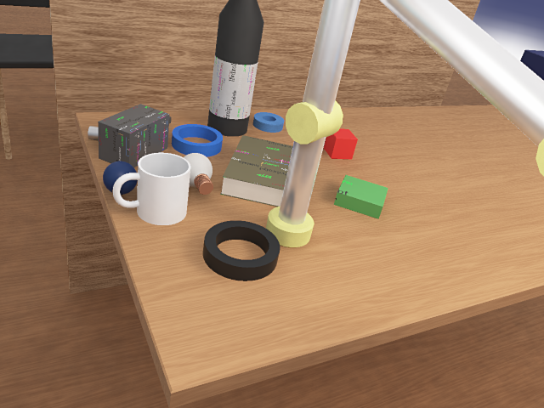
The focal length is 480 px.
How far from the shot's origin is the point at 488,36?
44.1 cm

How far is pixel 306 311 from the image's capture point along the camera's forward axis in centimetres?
61.5

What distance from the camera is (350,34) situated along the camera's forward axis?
58.0 cm

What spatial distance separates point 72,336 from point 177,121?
82.4 centimetres

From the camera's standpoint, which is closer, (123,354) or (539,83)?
(539,83)

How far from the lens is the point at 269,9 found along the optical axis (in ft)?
4.470

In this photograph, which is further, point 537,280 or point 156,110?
point 156,110

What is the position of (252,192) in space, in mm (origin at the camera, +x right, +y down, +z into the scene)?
(-32, -19, 810)

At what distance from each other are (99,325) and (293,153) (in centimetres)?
112.0

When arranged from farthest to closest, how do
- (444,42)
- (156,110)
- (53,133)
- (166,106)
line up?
1. (53,133)
2. (166,106)
3. (156,110)
4. (444,42)

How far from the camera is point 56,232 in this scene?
185.5 centimetres

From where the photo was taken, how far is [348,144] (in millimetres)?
1003

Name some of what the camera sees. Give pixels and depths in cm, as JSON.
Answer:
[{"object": "cube", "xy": [341, 144], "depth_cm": 99.9}, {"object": "mug", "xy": [158, 190], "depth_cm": 68.4}]

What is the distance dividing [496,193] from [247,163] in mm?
541

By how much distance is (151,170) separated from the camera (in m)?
0.738

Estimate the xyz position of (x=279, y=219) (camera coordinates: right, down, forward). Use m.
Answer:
(0.011, 0.024, 0.720)

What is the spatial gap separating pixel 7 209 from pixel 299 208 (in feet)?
5.393

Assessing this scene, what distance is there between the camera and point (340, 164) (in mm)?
997
